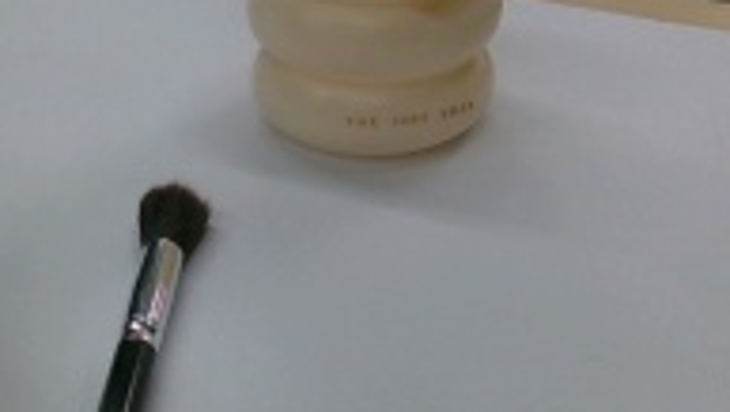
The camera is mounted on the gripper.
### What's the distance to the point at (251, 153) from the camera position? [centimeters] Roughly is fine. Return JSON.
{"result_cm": 34}

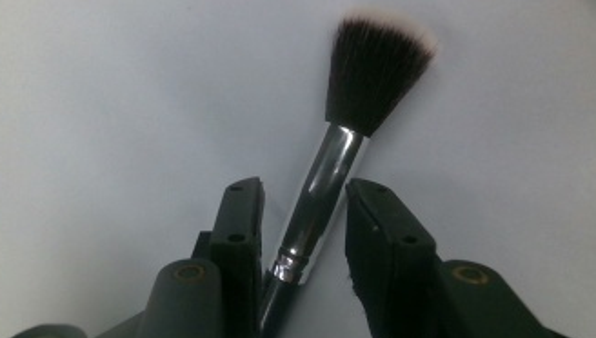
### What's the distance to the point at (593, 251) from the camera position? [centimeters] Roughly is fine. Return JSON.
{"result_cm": 12}

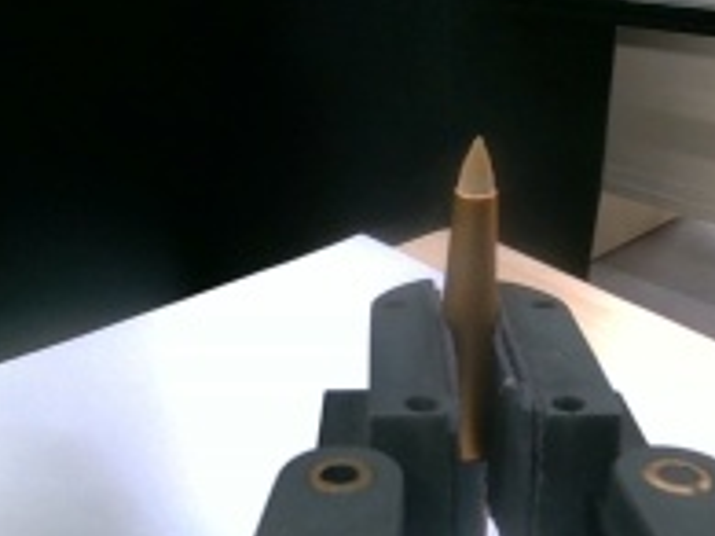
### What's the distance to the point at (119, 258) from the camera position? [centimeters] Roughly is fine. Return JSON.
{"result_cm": 128}

